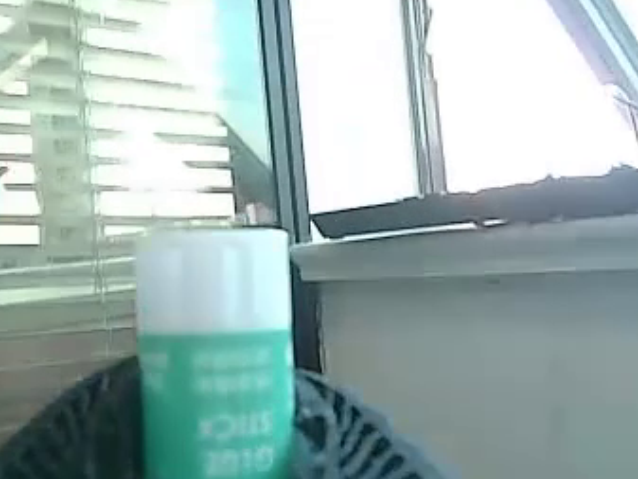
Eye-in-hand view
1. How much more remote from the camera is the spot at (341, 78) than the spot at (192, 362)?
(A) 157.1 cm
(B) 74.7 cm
B
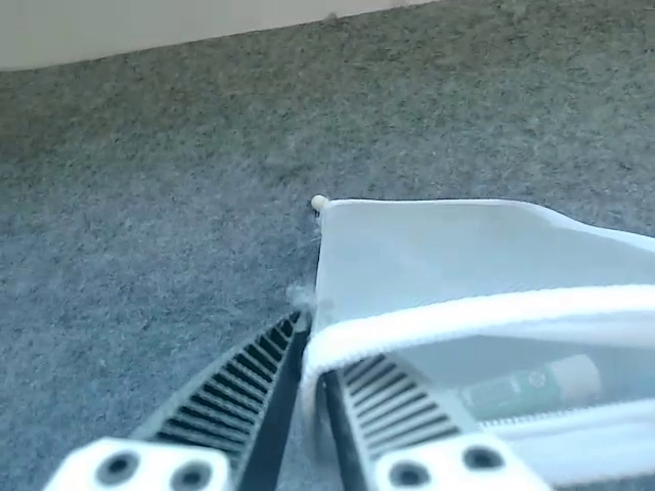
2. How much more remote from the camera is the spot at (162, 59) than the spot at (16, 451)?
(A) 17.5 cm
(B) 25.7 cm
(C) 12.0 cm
A
